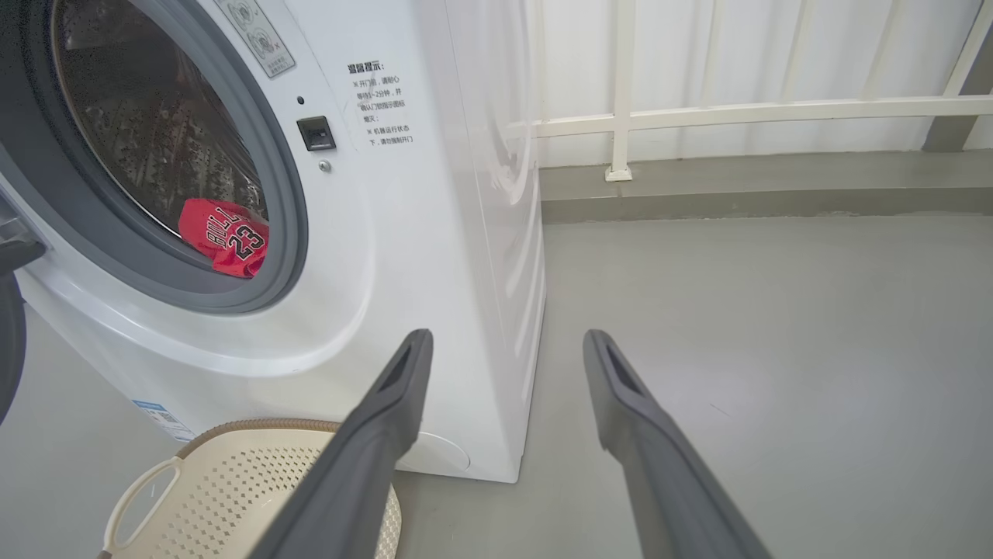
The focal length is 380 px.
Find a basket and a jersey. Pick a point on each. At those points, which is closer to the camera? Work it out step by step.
Basket: pixel (239, 466), depth ≈ 50.6 cm
Jersey: pixel (222, 231), depth ≈ 42.2 cm
Comparison: 42.2 < 50.6
Closer to the camera: jersey
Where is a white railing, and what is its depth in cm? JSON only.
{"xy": [797, 111], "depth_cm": 92.0}
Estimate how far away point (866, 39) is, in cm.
83.9
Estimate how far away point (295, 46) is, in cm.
22.0
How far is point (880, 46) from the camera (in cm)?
83.3
